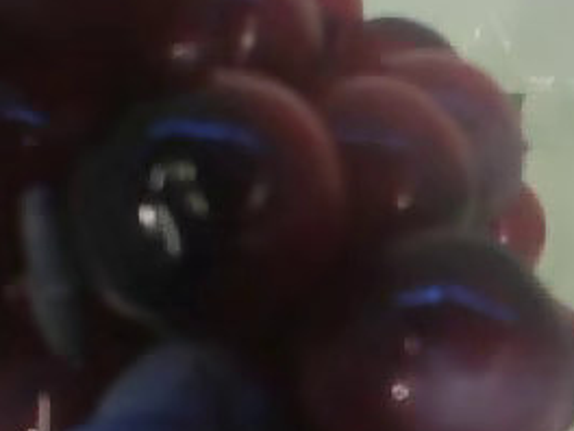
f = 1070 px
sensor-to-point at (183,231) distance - 3.1in.
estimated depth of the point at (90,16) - 3.5in.
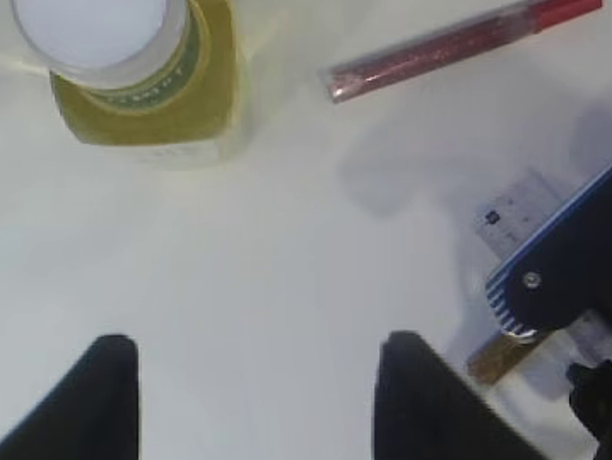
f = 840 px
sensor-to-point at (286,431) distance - 15.7in.
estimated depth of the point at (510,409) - 15.8in.
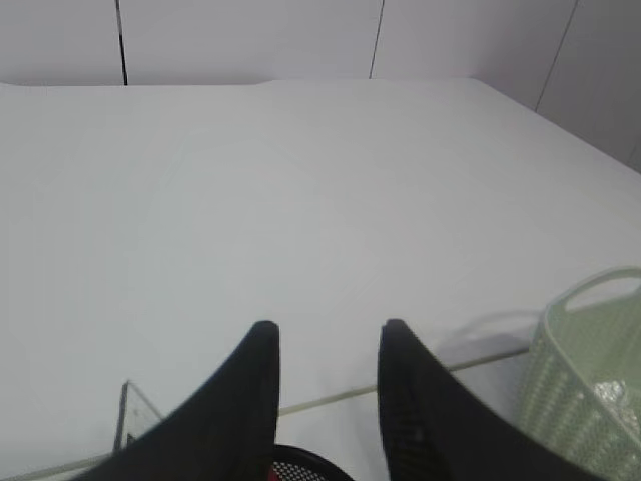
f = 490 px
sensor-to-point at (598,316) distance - 12.5in.
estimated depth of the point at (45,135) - 22.6in.
